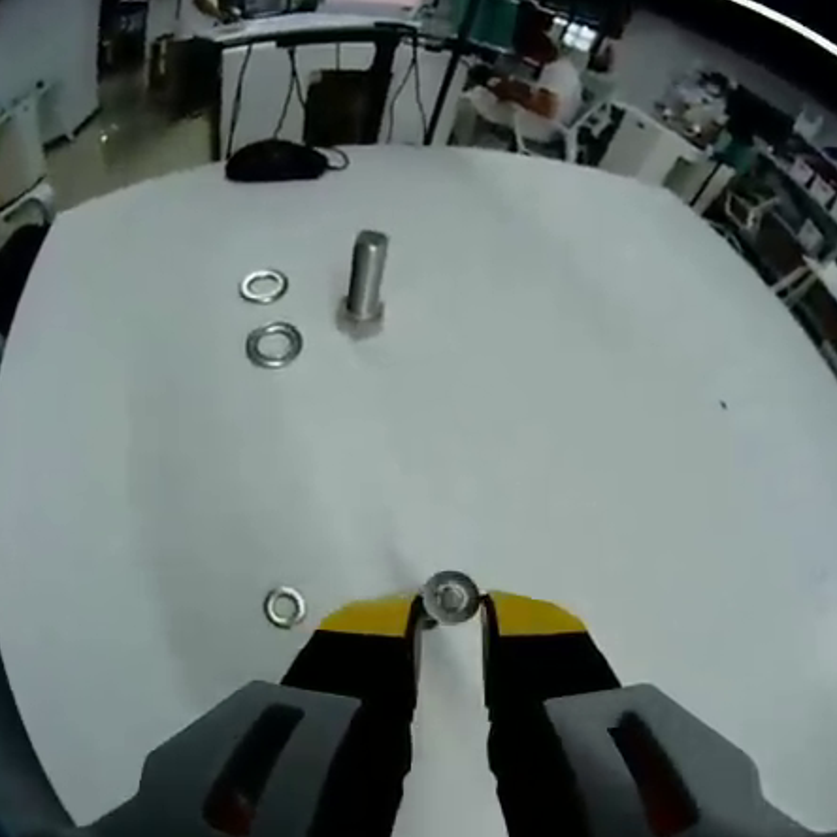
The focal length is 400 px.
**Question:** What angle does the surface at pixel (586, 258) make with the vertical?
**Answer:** approx. 90 degrees

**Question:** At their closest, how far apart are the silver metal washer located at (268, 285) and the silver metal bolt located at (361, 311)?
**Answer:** approx. 4.4cm

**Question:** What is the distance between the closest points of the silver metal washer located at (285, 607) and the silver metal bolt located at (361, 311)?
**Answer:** approx. 16.0cm

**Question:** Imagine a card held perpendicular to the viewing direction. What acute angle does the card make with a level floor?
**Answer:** approx. 34 degrees

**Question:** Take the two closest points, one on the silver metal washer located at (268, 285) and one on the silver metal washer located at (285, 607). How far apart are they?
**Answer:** approx. 18.4cm

